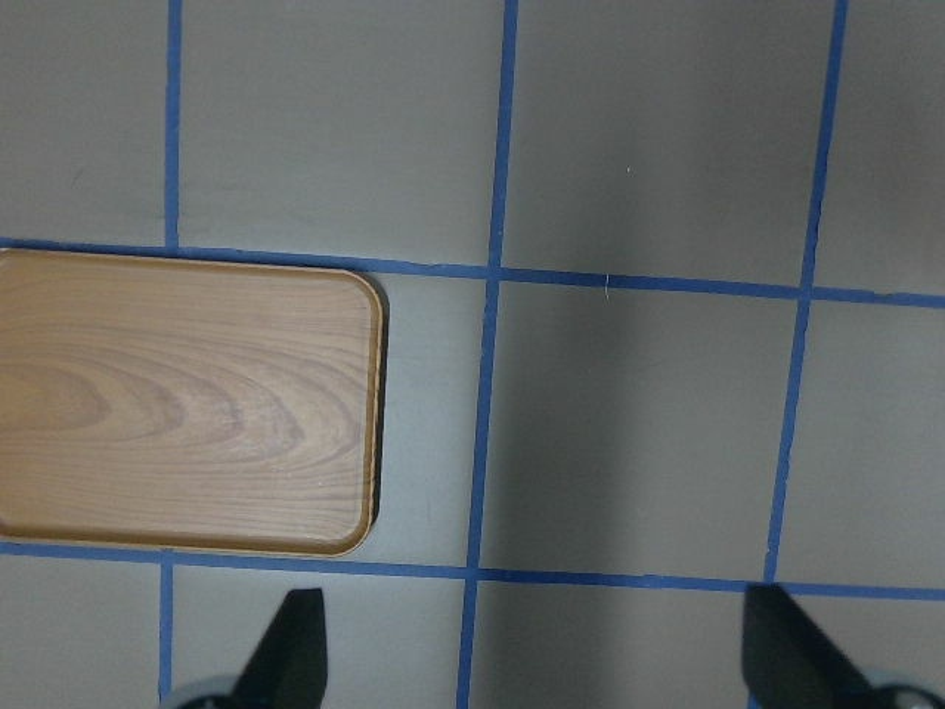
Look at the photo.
Query: What direction, left or right, puts the gripper in line with the tray at [192, 402]?
Result: left
Query: What is the projected distance from the fingertips to the tray at [192, 402] along the approach direction?
Result: 363 mm
